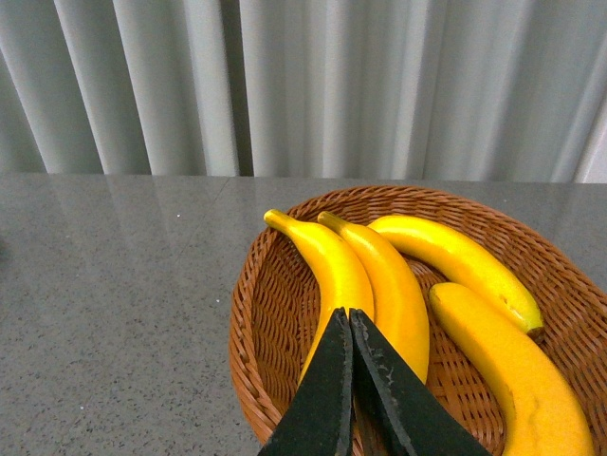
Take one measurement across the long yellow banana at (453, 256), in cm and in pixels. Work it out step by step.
Actual span ≈ 16.2 cm
Endpoints: (390, 215), (539, 313)
Span in pixels = √((539 − 390)² + (313 − 215)²) = 178 px
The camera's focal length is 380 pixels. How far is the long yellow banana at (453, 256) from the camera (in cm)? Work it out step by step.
Distance from the camera = focal length × actual span / span in pixels = 380 × 16.2 / 178 = 34.6 cm
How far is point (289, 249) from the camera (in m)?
0.355
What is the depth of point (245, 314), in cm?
24.5
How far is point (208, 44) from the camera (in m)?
0.522
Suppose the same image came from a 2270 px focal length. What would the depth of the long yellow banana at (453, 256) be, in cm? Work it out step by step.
Distance from the camera = focal length × actual span / span in pixels = 2270 × 16.2 / 178 = 206.6 cm
